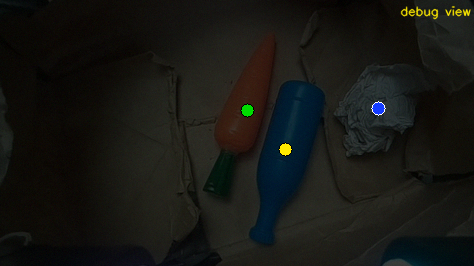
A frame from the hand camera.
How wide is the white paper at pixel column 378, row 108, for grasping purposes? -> 0.042 m.
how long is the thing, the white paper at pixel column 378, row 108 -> 0.070 m.
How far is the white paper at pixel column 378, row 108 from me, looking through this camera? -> 0.180 m.
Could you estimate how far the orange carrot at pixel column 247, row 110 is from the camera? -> 0.200 m.
